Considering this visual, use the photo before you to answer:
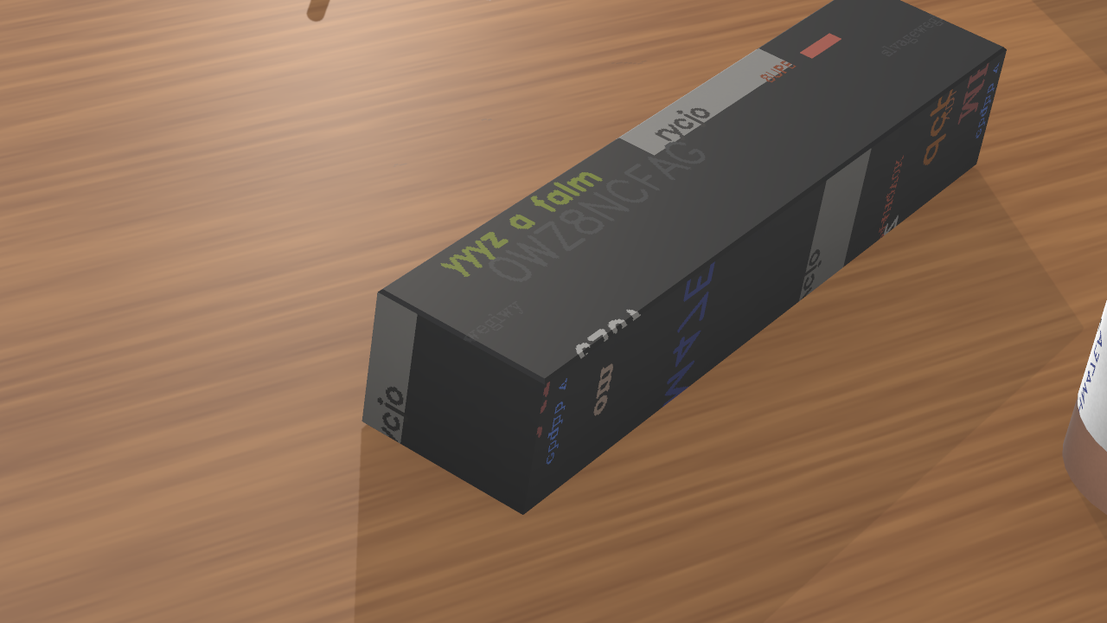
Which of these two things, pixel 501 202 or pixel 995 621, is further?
pixel 501 202

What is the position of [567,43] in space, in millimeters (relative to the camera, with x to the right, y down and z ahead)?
(4, -74, 774)

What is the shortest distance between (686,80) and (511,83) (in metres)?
0.050

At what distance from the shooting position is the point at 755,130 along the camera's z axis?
2.224 ft

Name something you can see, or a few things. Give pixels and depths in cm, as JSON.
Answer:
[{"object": "box", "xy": [674, 246], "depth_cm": 63.2}]

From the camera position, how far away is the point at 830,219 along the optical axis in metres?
0.679

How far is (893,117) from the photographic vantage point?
2.269 ft

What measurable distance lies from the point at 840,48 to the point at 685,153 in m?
0.073

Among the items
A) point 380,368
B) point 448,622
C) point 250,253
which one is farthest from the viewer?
point 250,253

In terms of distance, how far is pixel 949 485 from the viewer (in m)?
0.636

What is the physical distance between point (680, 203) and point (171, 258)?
12.3 cm

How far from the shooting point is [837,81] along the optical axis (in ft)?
2.303

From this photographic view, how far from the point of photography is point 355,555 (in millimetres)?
589

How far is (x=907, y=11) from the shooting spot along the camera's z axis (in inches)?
29.01

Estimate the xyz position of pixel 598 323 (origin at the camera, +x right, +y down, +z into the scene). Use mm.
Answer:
(10, 3, 604)

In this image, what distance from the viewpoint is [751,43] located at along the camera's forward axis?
78.8 cm

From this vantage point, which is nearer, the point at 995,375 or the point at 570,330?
the point at 570,330

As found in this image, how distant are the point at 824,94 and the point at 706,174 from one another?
53 mm
